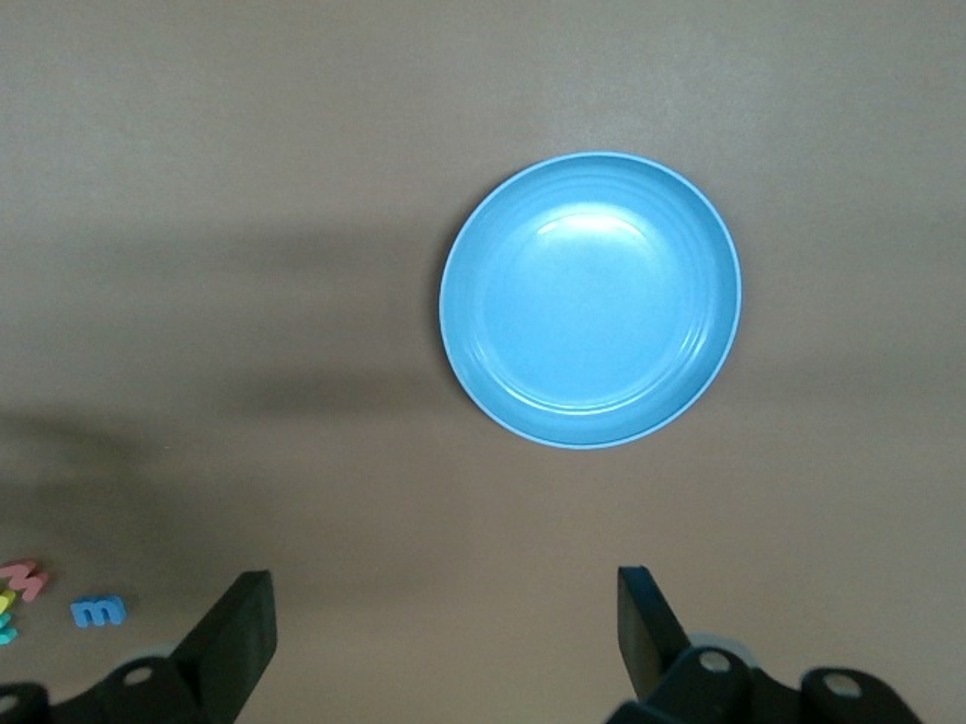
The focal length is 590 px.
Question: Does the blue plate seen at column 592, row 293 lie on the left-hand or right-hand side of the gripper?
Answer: Right

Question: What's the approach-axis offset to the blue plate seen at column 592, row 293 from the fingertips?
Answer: 24.3 cm

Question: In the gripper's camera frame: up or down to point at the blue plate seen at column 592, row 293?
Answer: Up

